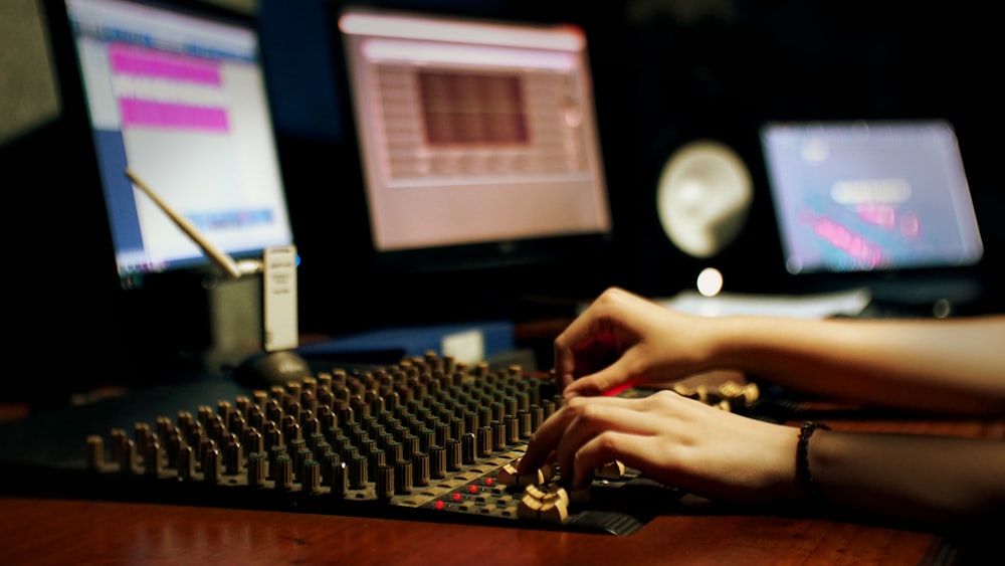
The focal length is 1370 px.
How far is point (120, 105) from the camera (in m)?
1.514
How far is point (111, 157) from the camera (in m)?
1.486
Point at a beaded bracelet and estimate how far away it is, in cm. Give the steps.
Pixel: (806, 457)
Opposite edges: (806, 494), (808, 420)
Span in pixels = √((808 − 806)² + (494 − 420)²) = 74 px
Actual span ≈ 5.5 cm
Depth = focal length × actual span ÷ span in pixels = 1370 × 5.5 ÷ 74 = 101.8 cm
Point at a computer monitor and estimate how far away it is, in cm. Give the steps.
Pixel: (474, 140)
Opposite edges: (358, 7), (569, 256)
Span in pixels = √((569 − 358)² + (256 − 7)²) = 326 px
Actual span ≈ 49.5 cm
Depth = focal length × actual span ÷ span in pixels = 1370 × 49.5 ÷ 326 = 208.0 cm
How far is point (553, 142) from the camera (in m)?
2.192
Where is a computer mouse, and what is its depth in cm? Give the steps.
Pixel: (272, 369)
Opposite edges: (234, 373), (310, 365)
Span in pixels = √((310 − 234)² + (373 − 365)²) = 76 px
Actual span ≈ 7.9 cm
Depth = focal length × actual span ÷ span in pixels = 1370 × 7.9 ÷ 76 = 142.4 cm
